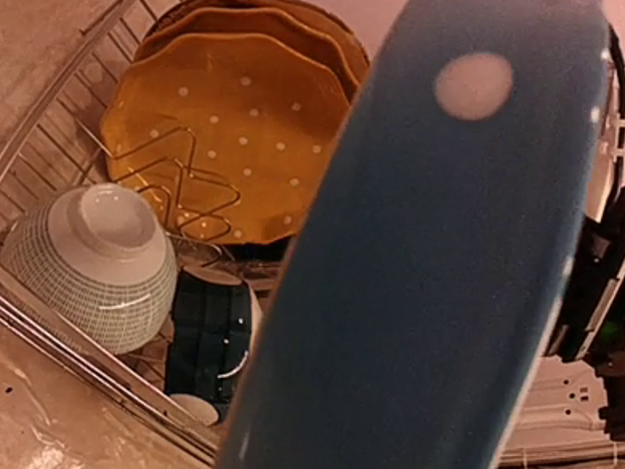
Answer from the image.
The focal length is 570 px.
Q: Pick the nearer of point <76, 231> and point <61, 36>. Use a full sentence.
A: Of point <76, 231> and point <61, 36>, the shallower in depth is point <76, 231>.
Q: Pick the nearer of point <191, 234> and point <265, 101>. Use a full sentence.
A: Of point <191, 234> and point <265, 101>, the shallower in depth is point <265, 101>.
Q: Pick the nearer of point <108, 335> and point <96, 431>. Use a full sentence.
A: Of point <108, 335> and point <96, 431>, the shallower in depth is point <108, 335>.
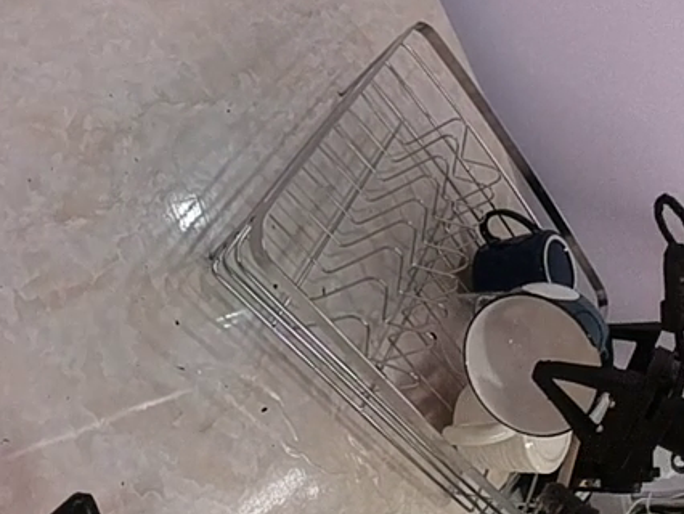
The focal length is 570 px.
Q: Pick the nearer of point <413, 251> and point <10, 322>. Use a full sentence.
A: Of point <413, 251> and point <10, 322>, the shallower in depth is point <10, 322>.
Q: Pick the nearer of point <572, 58> and point <341, 426>. Use a full sentence.
A: Of point <572, 58> and point <341, 426>, the shallower in depth is point <341, 426>.
Q: Pick the nearer of point <474, 24> and point <501, 378>. Use a full sentence.
A: Of point <474, 24> and point <501, 378>, the shallower in depth is point <501, 378>.
